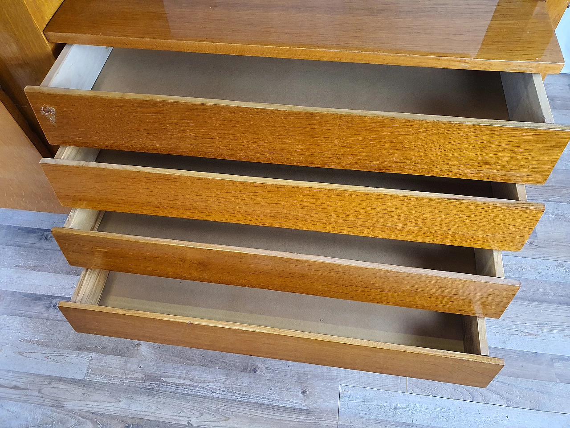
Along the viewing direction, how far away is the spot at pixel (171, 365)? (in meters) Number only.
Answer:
1.58
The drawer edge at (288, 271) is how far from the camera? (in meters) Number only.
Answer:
1.37
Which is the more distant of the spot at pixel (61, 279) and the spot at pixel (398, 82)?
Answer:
spot at pixel (61, 279)
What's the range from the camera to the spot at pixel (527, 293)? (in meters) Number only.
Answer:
1.67
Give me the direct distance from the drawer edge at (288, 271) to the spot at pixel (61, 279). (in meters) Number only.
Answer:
0.62
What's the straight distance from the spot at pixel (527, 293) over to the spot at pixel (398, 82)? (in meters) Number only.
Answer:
0.60
